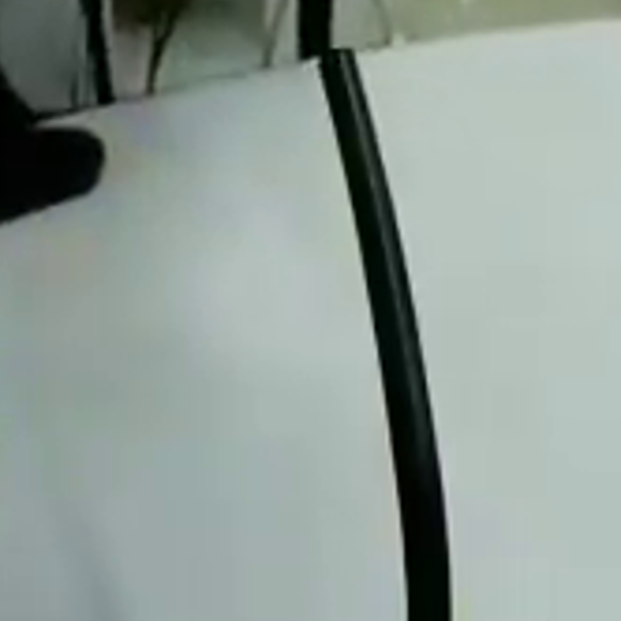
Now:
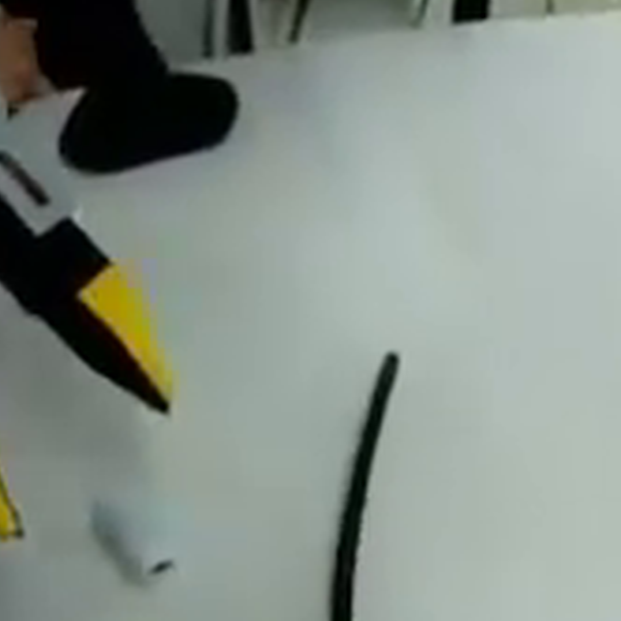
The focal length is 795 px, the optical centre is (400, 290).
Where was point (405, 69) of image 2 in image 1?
[258, 108]
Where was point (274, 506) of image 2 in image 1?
[169, 518]
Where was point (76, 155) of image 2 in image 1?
out of view
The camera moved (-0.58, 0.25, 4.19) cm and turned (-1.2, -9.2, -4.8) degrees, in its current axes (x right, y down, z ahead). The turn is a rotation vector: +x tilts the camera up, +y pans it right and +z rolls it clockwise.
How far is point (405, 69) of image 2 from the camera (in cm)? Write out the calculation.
Match in image 1: (258, 108)
Lens distortion: too large to triangulate
Depth ≈ 48.7 cm
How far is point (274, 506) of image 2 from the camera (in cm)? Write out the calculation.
Match in image 1: (169, 518)
Lens distortion: too large to triangulate
Depth ≈ 26.8 cm
